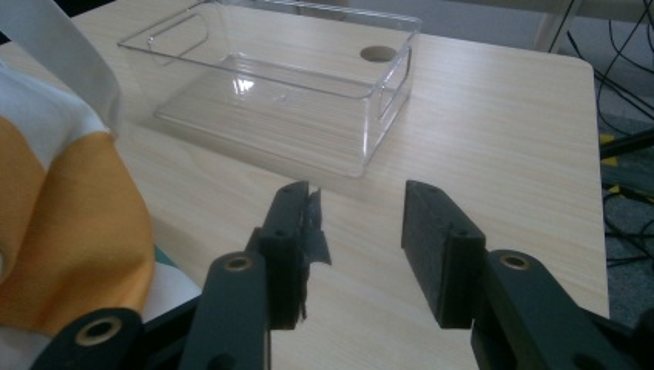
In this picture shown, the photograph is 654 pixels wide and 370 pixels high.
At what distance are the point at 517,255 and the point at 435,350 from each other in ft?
0.48

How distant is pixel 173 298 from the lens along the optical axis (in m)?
0.21

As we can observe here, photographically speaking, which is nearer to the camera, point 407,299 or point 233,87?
point 407,299

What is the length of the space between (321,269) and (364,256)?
0.03m

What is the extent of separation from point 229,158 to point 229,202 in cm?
5.6

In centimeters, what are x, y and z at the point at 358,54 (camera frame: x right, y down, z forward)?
(4.2, -17.4, 43.9)

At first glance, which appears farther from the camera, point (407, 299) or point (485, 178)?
point (485, 178)

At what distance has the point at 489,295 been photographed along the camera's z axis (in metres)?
0.07

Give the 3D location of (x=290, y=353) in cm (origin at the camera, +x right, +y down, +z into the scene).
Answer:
(-2.1, 9.7, 19.5)

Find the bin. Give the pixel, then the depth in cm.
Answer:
(286, 85), 25.3 cm

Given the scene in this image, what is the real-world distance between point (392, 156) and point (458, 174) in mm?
59

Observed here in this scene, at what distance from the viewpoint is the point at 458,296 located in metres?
0.08

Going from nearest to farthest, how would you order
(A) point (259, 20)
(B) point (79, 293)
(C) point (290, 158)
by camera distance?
(B) point (79, 293)
(C) point (290, 158)
(A) point (259, 20)

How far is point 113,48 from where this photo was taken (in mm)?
484

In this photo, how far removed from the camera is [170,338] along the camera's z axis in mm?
62

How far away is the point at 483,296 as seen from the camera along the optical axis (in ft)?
0.24

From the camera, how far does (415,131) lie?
1.080 feet

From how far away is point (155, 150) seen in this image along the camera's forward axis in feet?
1.07
